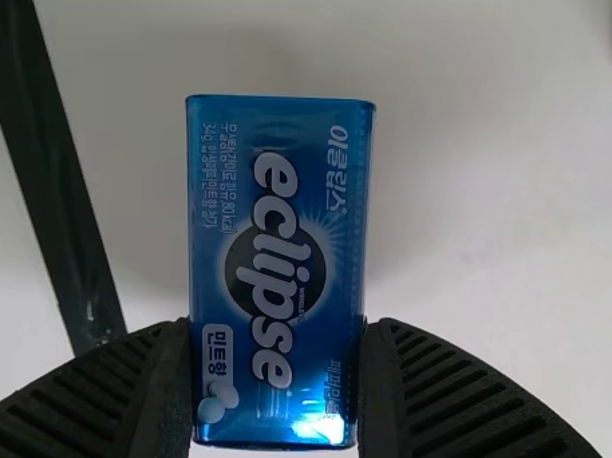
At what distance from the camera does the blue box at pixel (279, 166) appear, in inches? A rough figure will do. Maybe 4 inches.
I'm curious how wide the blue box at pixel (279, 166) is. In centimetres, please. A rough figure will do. I'd say 3 centimetres.
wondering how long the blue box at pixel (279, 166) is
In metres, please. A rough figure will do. around 0.07 metres
